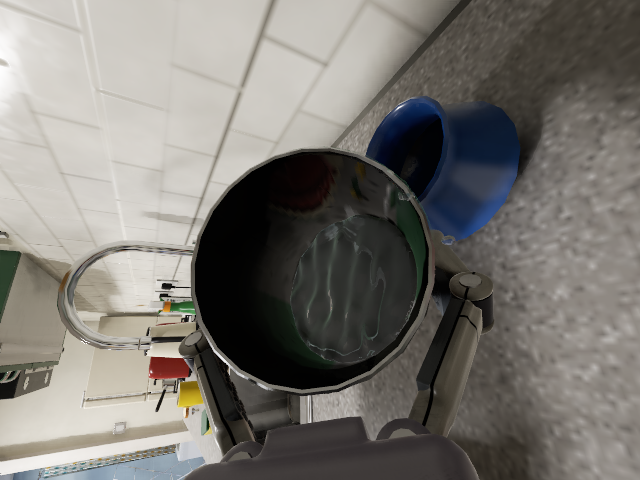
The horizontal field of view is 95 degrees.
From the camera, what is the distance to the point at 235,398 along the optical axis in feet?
0.270

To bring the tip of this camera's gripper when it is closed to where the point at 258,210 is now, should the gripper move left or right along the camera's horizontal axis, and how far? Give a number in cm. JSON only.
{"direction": "left", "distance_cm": 2.9}

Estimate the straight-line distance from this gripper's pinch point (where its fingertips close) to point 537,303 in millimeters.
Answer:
146

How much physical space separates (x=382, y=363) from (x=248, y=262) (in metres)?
0.076

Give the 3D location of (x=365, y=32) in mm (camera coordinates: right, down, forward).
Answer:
(45, -205, 292)

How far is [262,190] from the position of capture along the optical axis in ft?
0.364

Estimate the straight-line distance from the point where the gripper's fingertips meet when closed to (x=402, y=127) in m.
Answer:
0.147

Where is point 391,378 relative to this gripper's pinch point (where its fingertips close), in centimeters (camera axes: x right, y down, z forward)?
(6.5, 11.8, 15.7)

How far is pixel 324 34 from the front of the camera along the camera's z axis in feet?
0.959

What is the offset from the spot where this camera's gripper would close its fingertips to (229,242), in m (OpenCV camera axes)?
(-0.038, -0.015, -0.016)

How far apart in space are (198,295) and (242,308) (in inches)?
1.12

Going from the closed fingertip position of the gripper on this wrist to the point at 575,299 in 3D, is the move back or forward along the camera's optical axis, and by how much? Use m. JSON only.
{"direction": "forward", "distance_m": 0.040}

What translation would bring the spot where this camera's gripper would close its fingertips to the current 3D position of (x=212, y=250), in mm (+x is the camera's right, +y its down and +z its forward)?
(-41, -12, -26)

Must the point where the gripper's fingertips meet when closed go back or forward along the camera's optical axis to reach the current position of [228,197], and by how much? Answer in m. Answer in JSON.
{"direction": "back", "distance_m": 0.028}

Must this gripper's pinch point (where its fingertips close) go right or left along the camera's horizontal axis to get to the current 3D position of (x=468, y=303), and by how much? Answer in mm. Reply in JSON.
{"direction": "right", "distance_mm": 38}

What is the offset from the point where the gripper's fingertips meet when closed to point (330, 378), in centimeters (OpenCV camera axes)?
(-0.1, 2.6, -3.9)

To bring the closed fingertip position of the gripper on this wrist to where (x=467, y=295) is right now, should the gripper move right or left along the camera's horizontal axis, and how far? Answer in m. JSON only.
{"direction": "right", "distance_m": 0.039}

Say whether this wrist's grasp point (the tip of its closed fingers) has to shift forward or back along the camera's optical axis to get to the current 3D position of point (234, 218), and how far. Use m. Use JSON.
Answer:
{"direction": "back", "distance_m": 0.019}

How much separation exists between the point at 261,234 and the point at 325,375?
0.064 meters

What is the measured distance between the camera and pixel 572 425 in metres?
0.163
